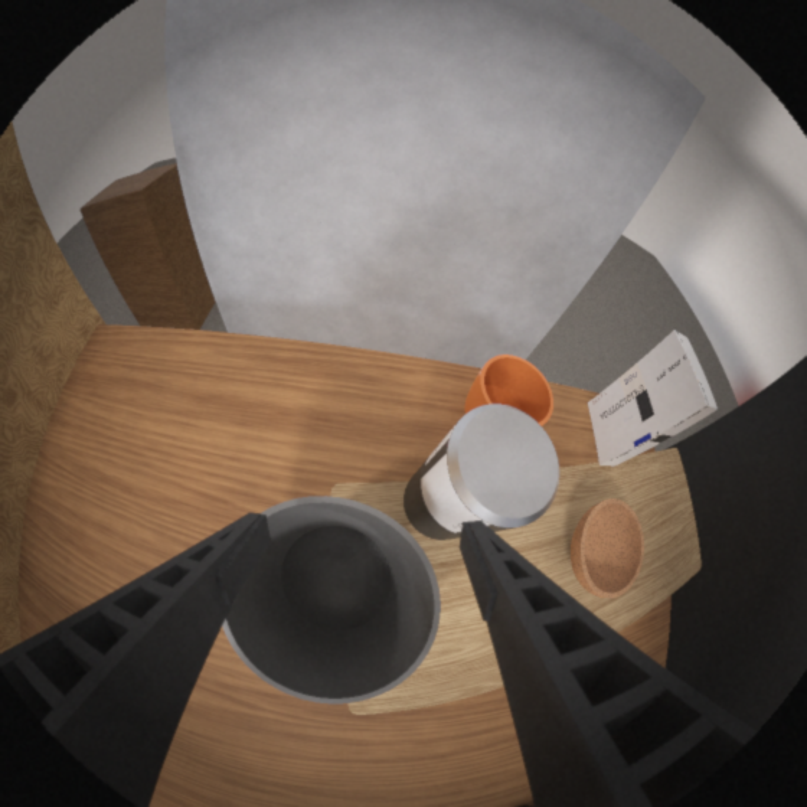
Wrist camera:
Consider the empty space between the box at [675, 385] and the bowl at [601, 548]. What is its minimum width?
5.3 centimetres
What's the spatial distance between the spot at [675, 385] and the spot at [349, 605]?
33.9 centimetres
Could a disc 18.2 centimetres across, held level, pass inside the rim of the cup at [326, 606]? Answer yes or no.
no
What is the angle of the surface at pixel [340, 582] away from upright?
90°
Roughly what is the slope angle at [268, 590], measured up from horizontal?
90°
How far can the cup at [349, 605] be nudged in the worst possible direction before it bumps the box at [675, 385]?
25.4 centimetres
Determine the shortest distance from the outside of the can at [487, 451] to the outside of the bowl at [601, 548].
9.3 centimetres
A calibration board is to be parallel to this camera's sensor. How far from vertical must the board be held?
60°
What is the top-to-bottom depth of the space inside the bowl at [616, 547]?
3.5 centimetres
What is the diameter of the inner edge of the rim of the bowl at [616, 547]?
8.8 centimetres
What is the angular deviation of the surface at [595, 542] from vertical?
89°
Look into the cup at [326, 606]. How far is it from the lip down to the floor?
11.7 centimetres
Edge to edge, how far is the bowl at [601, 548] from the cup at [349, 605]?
15.4 centimetres
